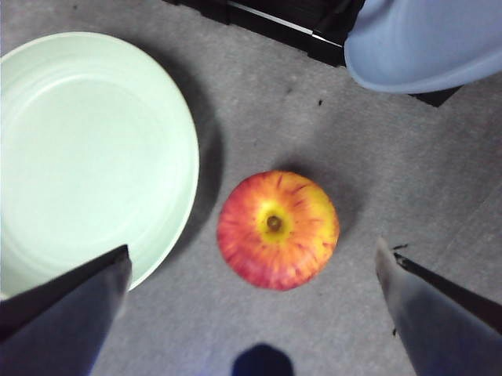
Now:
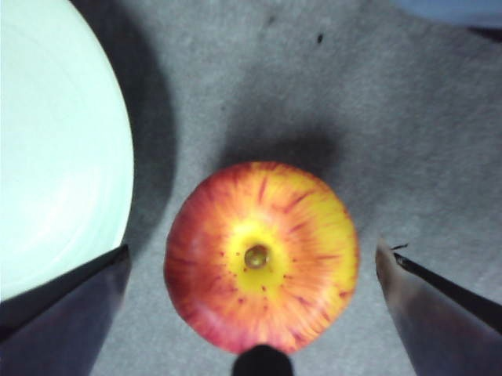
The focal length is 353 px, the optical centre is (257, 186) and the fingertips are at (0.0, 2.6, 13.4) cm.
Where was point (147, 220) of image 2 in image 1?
[199, 218]
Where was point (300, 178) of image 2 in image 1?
[302, 177]
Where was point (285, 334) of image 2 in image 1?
[289, 268]
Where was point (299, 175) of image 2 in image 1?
[301, 176]
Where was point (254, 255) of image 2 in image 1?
[273, 219]
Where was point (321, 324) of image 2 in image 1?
[312, 263]
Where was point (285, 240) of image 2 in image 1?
[291, 211]
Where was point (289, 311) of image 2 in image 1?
[292, 253]
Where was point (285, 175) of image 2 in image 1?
[293, 175]
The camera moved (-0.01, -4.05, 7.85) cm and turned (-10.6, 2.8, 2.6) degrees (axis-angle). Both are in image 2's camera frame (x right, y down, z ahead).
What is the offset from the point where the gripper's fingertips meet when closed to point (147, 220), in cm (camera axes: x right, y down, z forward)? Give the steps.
In image 1: (199, 218)
Lens distortion: small
Without the rotation = (199, 218) rotated by (10.6, -2.8, -2.6) degrees = (181, 156)
Disparity in y = 156 - 220 = -64 px
Pixels from centre = 156 - 186 = -30 px
Depth = (focal length × move down - pixels from centre × move ahead) / disparity = (353 × (-4.05) - (-30) × 7.85) / (-64) = (-1429.65 - (-235.5)) / (-64) = -1194.15 / (-64) = 18.7 cm
Right of the camera = (x - centre x) × depth / focal length = (147 - 257) × 18.7 / 353 = -5.8 cm
Down from the camera = (y - centre y) × depth / focal length = (220 - 186) × 18.7 / 353 = 1.8 cm
Offset = (right, down, depth) - fingertips = (-5.8, 1.8, 18.7) - (0.0, 2.6, 13.4) = (-5.8, -0.8, 5.3) cm
Between the fingers? no
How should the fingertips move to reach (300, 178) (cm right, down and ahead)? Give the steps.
In image 1: (302, 177)
Lens distortion: small
Without the rotation = (302, 177) rotated by (10.6, -2.8, -2.6) degrees = (283, 109)
Disparity in y = 109 - 178 = -69 px
Pixels from centre = 109 - 186 = -77 px
Depth = (focal length × move down - pixels from centre × move ahead) / disparity = (353 × (-4.05) - (-77) × 7.85) / (-69) = (-1429.65 - (-604.45)) / (-69) = -825.2 / (-69) = 12.0 cm
Right of the camera = (x - centre x) × depth / focal length = (300 - 257) × 12.0 / 353 = 1.5 cm
Down from the camera = (y - centre y) × depth / focal length = (178 - 186) × 12.0 / 353 = -0.3 cm
Offset = (right, down, depth) - fingertips = (1.5, -0.3, 12.0) - (0.0, 2.6, 13.4) = (1.5, -2.9, -1.4) cm
Between the fingers? no
